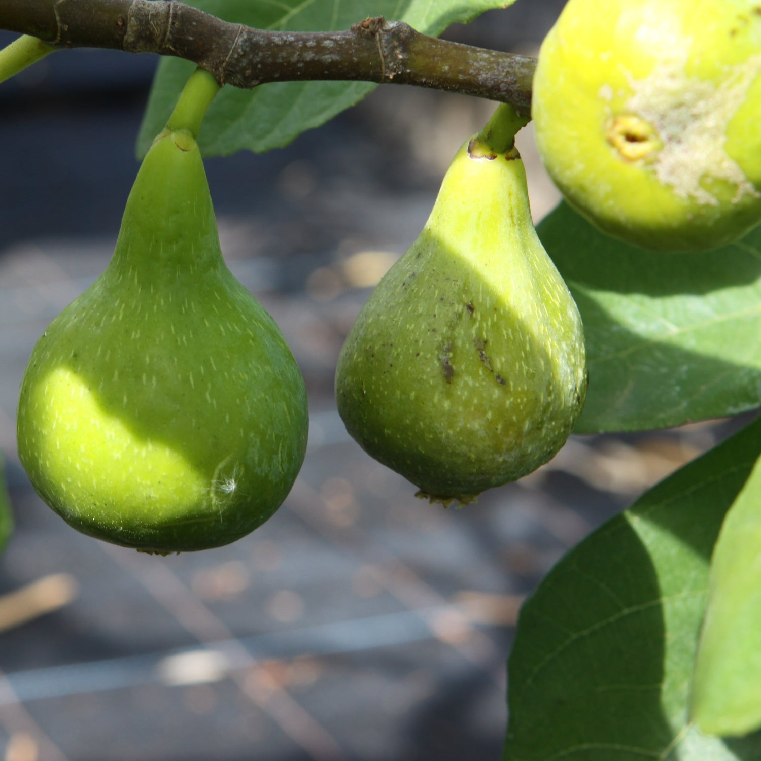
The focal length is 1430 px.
width of the fig stem seen at [193, 102] in scene: 0.5 cm
distance the fig stem seen at [193, 102] to the green fig seen at [164, 382]: 4.4 cm
width of the green fig seen at [164, 382] in scene: 4.5 cm
depth to the green fig seen at [164, 382]: 22.1 cm
the green fig seen at [164, 382] maximum length: 6.7 cm
